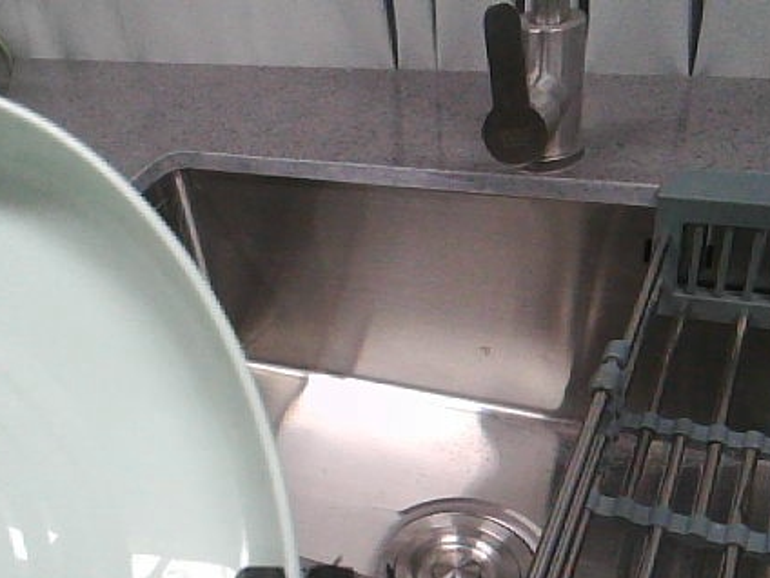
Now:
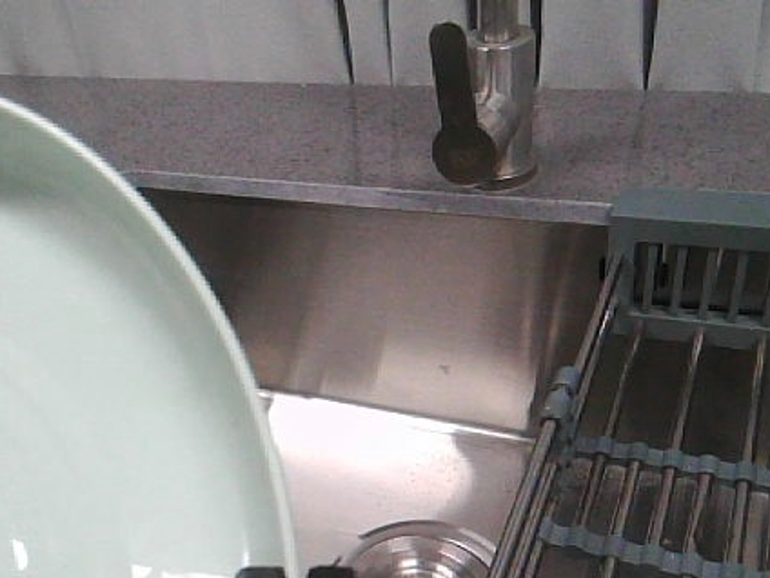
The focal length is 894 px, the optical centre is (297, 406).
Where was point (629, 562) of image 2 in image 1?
[675, 532]
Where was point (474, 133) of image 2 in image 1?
[526, 114]
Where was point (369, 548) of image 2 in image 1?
[409, 523]
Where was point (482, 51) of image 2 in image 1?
[533, 33]
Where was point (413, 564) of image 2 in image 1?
[453, 539]
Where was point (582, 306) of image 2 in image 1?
[626, 287]
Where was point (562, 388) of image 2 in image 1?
[612, 360]
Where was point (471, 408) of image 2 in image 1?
[510, 389]
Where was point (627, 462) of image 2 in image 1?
[672, 437]
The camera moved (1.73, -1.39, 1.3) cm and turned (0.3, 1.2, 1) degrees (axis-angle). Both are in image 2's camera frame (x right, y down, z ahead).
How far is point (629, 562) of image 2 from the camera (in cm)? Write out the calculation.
Same point in image 1: (675, 532)
Lens distortion: small
Without the rotation = (675, 532) rotated by (-0.3, -1.2, -1) degrees = (656, 529)
Shift in y = 529 - 562 = -33 px
Pixels from centre = 529 - 406 = 123 px
Depth = (focal length * move down - pixels from centre * move ahead) / shift = (894 * (-1.39) - 123 * 1.3) / (-33) = (-1242.66 - 159.9) / (-33) = -1402.56 / (-33) = 42.5 cm
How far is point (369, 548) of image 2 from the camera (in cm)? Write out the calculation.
Same point in image 1: (409, 523)
Lens distortion: small
Without the rotation = (409, 523) rotated by (-0.3, -1.2, -1) degrees = (392, 526)
Shift in x = 392 - 369 = 23 px
Pixels from centre = 392 - 297 = 95 px
Depth = (focal length * move right - pixels from centre * move ahead) / shift = (894 * 1.73 - 95 * 1.3) / 23 = (1546.62 - 123.5) / 23 = 1423.12 / 23 = 61.9 cm
